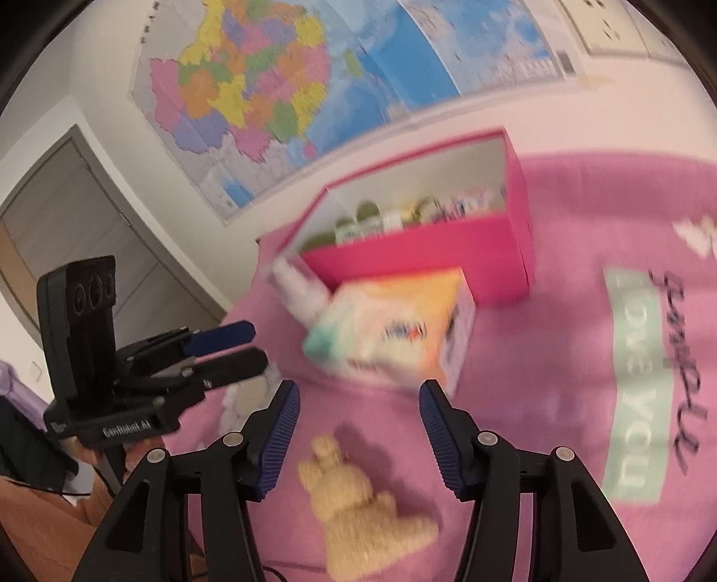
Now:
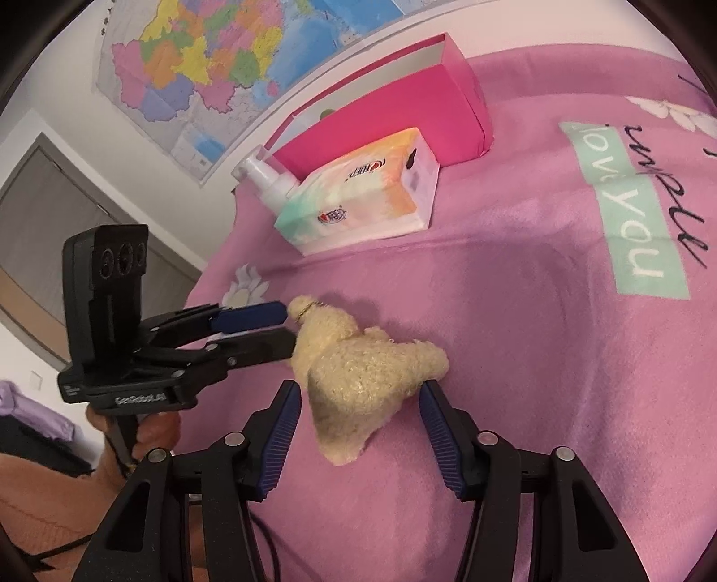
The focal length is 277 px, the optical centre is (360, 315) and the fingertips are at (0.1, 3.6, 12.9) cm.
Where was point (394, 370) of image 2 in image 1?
[394, 549]
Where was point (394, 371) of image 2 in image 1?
[393, 550]
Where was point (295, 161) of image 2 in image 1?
[327, 266]
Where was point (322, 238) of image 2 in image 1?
[349, 373]
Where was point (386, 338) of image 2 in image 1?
[393, 509]
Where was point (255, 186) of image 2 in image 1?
[284, 293]
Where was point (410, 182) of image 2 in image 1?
[446, 354]
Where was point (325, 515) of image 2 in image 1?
out of view
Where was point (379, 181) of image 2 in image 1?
[417, 357]
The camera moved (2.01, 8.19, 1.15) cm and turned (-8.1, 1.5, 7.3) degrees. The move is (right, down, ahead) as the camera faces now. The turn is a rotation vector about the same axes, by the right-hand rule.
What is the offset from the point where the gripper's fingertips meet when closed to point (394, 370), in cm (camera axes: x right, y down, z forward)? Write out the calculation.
In image 1: (394, 549)
Lens distortion: too large to triangulate
Depth ≈ 11.4 cm
Right of the camera = (x − centre x) × depth / focal length = (394 − 360) × 11.4 / 277 = 1.4 cm
Down from the camera = (y − centre y) × depth / focal length = (370 − 315) × 11.4 / 277 = 2.3 cm
Offset = (right, down, depth) − fingertips = (1.4, 2.3, 11.4) − (0.1, 3.6, 12.9) = (1.3, -1.3, -1.5) cm
Would the fingertips close on that exact spot? maybe
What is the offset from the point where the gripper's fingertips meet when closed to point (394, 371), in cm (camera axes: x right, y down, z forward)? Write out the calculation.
In image 1: (393, 550)
Lens distortion: too large to triangulate
Depth ≈ 11.4 cm
Right of the camera = (x − centre x) × depth / focal length = (394 − 360) × 11.4 / 277 = 1.4 cm
Down from the camera = (y − centre y) × depth / focal length = (371 − 315) × 11.4 / 277 = 2.3 cm
Offset = (right, down, depth) − fingertips = (1.4, 2.3, 11.4) − (0.1, 3.6, 12.9) = (1.3, -1.3, -1.5) cm
Would the fingertips close on that exact spot? maybe
